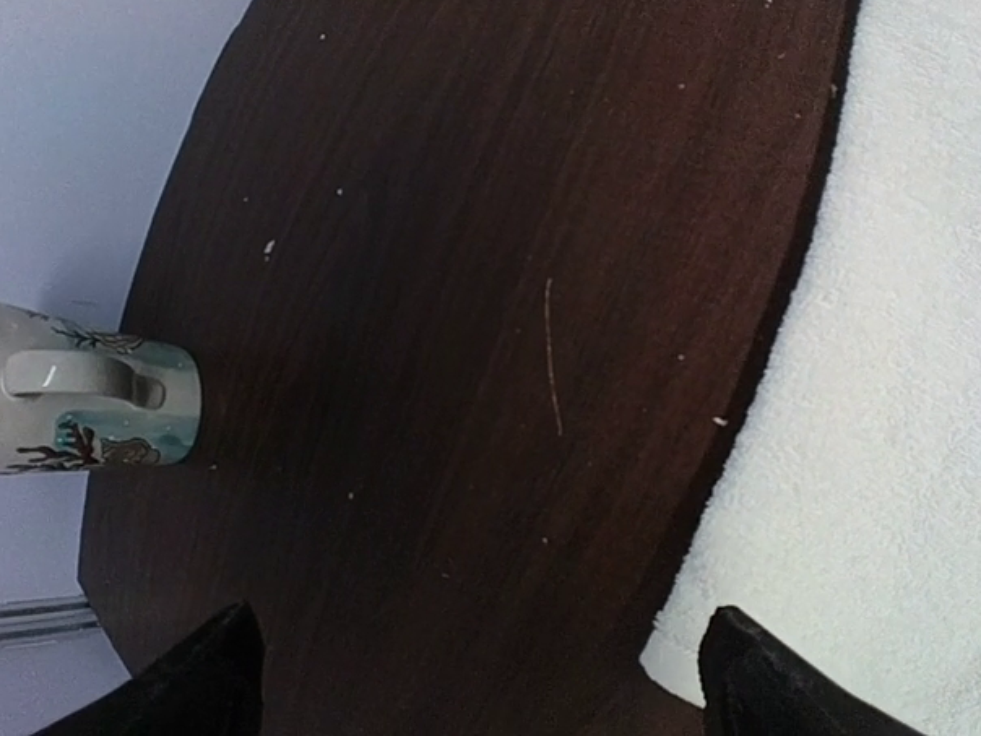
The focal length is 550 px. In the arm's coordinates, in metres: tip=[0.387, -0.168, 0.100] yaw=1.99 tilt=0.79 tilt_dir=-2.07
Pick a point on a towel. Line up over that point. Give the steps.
Towel: pixel (838, 533)
Where the gripper would land: (620, 565)
Gap right in the picture ≈ 0.070 m
Gap up in the picture ≈ 0.009 m
Picture right, in the arm's axes = (cos(yaw), sin(yaw)) = (cos(1.99), sin(1.99)) = (-0.407, 0.913)
Picture up, in the arm's axes = (-sin(yaw), cos(yaw)) = (-0.913, -0.407)
Move = gap right × picture right + gap up × picture up = 0.070 × (-0.407, 0.913) + 0.009 × (-0.913, -0.407) = (-0.037, 0.060) m
New position = tip + move = (0.387, -0.168) + (-0.037, 0.060) = (0.350, -0.108) m
Distance to move = √((-0.037)² + 0.060²) = 0.070 m
Lined up before the move (within 0.02 m)? 0.070 ≥ 0.02, so no
